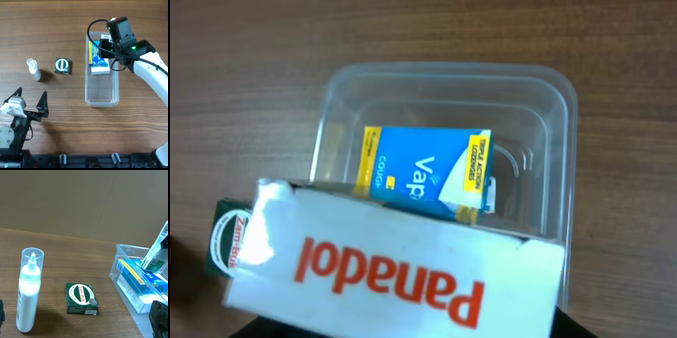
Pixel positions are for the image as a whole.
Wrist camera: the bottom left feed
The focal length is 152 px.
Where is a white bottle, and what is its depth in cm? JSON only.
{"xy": [28, 289], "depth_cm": 20.5}
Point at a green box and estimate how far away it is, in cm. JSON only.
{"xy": [81, 298], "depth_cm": 31.1}
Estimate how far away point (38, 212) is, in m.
0.553
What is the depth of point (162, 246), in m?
0.322
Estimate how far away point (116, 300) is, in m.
0.369
